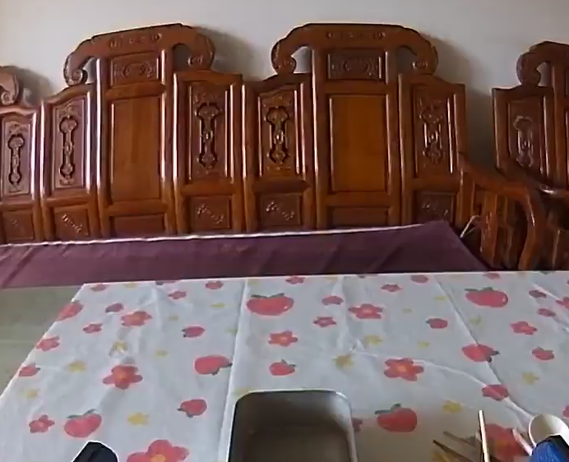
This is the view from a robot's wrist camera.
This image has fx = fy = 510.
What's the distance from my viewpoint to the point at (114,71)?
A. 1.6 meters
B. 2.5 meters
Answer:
A
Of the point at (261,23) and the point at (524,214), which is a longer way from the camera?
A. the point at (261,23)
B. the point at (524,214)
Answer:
A
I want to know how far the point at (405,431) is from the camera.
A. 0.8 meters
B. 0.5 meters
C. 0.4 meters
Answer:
B
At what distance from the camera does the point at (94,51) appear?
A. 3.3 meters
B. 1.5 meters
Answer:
B
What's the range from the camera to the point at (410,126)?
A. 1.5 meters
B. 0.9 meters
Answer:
A
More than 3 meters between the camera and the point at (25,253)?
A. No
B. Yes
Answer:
A
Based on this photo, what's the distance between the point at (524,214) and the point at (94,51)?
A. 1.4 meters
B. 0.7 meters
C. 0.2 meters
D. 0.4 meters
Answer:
A
